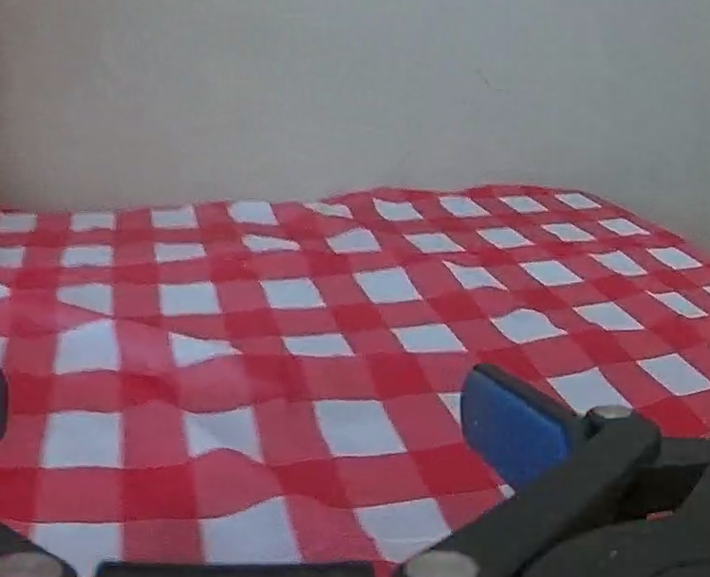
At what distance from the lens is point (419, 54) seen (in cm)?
52.8

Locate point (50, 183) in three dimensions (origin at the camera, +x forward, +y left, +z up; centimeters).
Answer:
(47.9, 22.2, 7.5)

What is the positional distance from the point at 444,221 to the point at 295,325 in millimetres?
190

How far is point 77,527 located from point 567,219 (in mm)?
423

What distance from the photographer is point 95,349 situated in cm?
30.5

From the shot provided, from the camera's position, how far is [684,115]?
0.634 metres

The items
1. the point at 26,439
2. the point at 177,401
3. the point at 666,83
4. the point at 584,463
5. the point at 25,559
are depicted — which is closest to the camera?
the point at 25,559

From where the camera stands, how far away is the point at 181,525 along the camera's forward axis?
0.218 meters

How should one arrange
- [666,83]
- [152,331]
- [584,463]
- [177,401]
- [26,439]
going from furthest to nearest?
[666,83] > [152,331] > [177,401] > [26,439] > [584,463]

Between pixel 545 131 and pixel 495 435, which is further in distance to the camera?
pixel 545 131

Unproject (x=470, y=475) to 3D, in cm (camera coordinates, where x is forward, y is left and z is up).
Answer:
(25.5, -4.4, -7.0)

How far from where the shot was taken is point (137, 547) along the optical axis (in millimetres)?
206

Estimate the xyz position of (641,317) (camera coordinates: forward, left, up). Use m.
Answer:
(0.380, -0.164, -0.020)

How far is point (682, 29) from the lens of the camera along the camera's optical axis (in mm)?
598

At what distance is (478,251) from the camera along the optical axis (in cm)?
45.4

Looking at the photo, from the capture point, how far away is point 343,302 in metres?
0.380

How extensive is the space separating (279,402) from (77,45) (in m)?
0.317

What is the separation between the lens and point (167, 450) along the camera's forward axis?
0.824 ft

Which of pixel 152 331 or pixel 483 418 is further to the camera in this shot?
pixel 152 331

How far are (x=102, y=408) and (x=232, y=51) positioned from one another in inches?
12.14

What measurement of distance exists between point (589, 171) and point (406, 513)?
0.468 m

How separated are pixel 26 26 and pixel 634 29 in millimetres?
516

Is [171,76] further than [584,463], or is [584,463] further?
[171,76]
